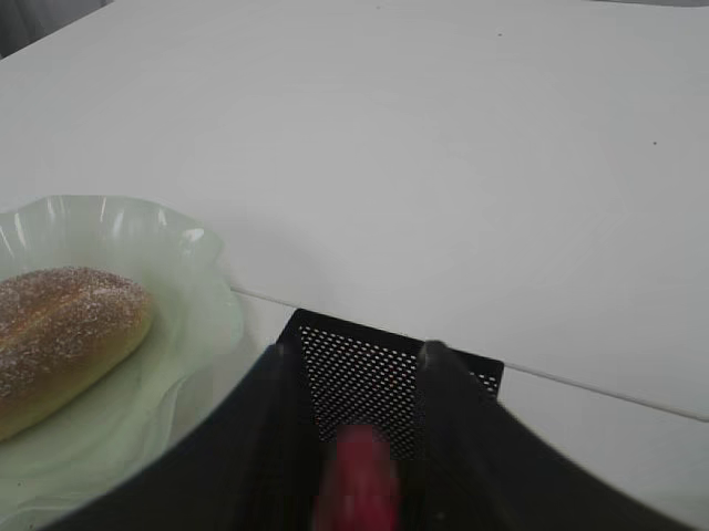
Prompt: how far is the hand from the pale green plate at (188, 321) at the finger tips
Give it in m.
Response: 0.215 metres

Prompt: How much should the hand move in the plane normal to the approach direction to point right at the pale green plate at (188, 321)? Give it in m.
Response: 0.090 metres left, then 0.096 metres down

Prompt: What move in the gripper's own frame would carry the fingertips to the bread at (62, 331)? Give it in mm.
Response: 137 millimetres left, then 75 millimetres down, then 128 millimetres forward

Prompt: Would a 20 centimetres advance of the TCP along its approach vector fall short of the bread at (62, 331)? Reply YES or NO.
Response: NO

